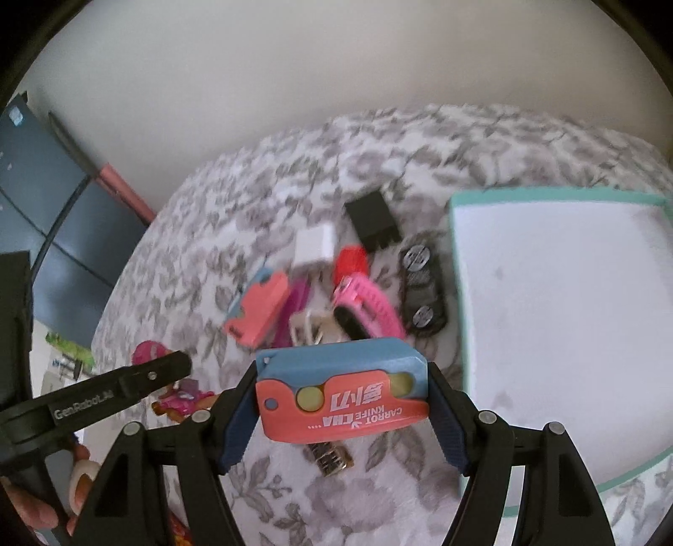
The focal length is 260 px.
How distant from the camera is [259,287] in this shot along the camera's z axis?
8.38 inches

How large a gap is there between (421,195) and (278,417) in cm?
23.7

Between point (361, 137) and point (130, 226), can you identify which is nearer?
point (361, 137)

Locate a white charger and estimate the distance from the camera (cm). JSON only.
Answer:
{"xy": [313, 246], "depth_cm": 22.8}

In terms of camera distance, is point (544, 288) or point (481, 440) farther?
point (544, 288)

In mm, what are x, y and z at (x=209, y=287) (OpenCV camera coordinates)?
(-173, -11, 309)

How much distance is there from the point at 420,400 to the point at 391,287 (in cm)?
12.9

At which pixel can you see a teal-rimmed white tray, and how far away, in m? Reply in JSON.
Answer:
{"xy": [561, 336], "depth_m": 0.130}

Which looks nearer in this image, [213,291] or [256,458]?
[256,458]

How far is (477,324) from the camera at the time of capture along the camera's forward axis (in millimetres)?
163

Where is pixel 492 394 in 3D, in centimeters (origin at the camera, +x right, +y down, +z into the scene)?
(9.7, 6.3, 13.7)

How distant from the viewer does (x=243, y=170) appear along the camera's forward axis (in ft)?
1.535

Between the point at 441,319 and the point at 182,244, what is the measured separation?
46.1cm

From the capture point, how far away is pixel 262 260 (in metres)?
0.288

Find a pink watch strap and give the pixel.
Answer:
(370,311)

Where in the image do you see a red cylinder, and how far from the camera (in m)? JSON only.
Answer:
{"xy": [351, 258], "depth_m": 0.212}

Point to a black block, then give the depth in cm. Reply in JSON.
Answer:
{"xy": [372, 225], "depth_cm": 21.3}

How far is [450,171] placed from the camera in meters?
0.239

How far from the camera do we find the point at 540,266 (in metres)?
0.158

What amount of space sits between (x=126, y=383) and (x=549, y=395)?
0.249 meters

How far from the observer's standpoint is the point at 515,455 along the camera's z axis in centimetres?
5.4

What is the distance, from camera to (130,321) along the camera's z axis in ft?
1.275
